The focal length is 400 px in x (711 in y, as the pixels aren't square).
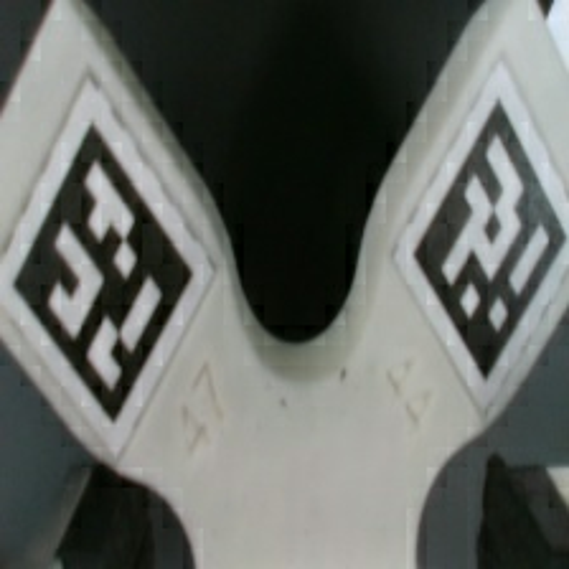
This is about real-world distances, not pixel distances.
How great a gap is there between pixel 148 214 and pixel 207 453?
26mm

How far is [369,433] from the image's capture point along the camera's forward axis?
2.82 inches

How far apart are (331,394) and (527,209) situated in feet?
0.12

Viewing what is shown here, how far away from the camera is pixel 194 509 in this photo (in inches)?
2.88

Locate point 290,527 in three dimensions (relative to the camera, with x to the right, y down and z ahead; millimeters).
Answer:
(0, 26, 74)

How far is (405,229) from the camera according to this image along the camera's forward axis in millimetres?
65

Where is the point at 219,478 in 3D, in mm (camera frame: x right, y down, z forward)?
(-12, 20, 73)

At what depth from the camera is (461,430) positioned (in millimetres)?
71

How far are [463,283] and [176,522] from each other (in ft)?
0.28

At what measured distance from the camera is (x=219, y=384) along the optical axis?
0.07 m

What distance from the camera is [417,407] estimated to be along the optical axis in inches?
2.77

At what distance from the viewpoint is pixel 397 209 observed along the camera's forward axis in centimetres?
6.4

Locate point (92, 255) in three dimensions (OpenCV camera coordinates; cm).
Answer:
(-3.2, -0.2, 6.6)

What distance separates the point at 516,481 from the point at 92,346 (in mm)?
77

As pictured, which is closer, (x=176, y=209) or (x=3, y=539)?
(x=176, y=209)

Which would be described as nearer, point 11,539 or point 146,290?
point 146,290

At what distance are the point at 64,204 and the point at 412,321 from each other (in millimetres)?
58

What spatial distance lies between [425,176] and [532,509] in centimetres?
3.9

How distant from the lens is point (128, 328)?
68mm

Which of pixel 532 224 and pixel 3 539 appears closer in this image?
pixel 532 224

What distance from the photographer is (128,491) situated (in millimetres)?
70
